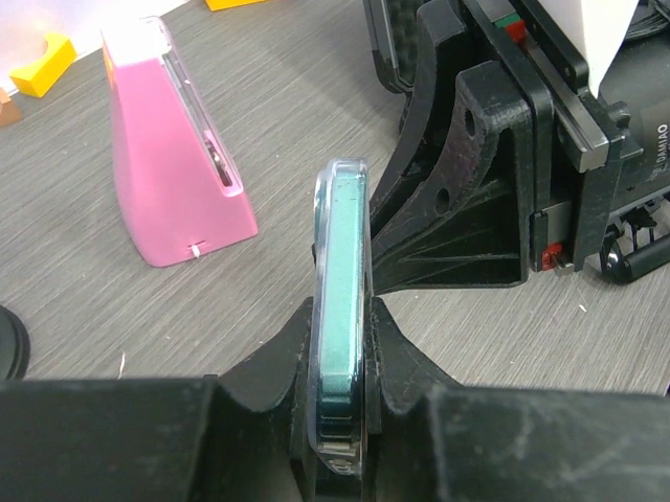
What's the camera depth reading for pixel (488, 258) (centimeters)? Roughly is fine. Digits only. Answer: 18
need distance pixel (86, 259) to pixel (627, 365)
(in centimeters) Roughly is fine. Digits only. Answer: 51
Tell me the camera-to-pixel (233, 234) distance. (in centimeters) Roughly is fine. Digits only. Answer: 43
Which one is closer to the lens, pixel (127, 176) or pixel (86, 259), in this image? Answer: pixel (127, 176)
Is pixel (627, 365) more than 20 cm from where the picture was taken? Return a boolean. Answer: true
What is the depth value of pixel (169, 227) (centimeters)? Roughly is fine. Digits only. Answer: 38
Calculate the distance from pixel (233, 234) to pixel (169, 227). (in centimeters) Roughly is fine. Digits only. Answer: 6
